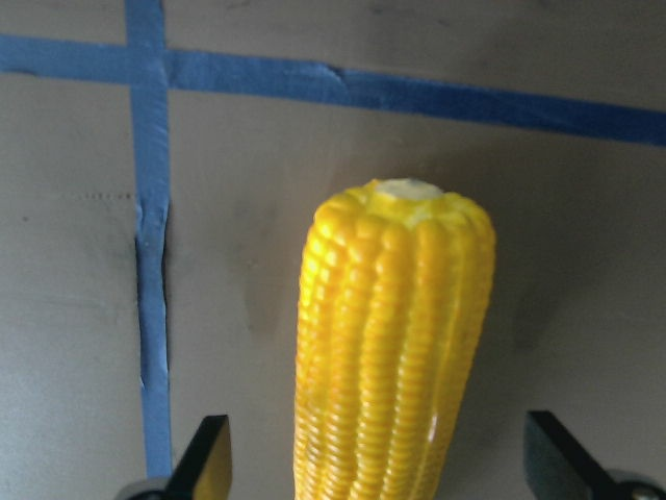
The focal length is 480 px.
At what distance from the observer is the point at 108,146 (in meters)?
0.14

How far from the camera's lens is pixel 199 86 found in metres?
0.13

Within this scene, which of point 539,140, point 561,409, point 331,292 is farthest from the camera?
point 561,409

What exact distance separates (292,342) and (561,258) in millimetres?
96

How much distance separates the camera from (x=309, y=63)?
0.13 metres

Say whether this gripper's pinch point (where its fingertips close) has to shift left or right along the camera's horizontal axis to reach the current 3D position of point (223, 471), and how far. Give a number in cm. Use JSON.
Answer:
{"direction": "left", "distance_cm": 4.5}

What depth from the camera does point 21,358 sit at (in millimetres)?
171

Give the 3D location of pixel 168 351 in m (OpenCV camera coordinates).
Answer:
(-0.060, 0.036, 0.171)

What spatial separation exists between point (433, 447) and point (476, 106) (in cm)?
9.8

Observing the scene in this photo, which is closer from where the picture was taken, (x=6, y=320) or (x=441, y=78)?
(x=441, y=78)

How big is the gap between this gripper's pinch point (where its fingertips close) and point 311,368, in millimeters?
43

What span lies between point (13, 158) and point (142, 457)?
4.84 inches

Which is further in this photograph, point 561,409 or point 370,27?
point 561,409

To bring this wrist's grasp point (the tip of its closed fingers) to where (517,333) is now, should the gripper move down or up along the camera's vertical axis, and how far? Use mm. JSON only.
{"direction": "up", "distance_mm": 28}

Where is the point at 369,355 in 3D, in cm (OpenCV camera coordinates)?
(0.8, 2.7, 12.0)

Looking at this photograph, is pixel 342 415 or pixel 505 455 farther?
pixel 505 455

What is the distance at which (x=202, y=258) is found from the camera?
6.16 inches

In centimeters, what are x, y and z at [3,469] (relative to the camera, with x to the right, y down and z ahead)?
(-13.5, 8.9, 19.3)

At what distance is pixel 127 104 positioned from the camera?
0.14 meters

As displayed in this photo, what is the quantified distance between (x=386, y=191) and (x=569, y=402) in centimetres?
12.5

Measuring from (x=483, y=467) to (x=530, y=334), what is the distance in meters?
0.07

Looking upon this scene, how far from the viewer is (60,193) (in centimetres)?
14.5

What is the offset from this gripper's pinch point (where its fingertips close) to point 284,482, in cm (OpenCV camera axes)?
(-3.4, 3.9, 4.1)

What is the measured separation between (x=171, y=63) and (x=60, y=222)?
0.06 meters

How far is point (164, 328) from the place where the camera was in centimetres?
16.7

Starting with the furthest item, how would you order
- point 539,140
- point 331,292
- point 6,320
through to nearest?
1. point 6,320
2. point 539,140
3. point 331,292

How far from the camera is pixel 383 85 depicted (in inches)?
5.33
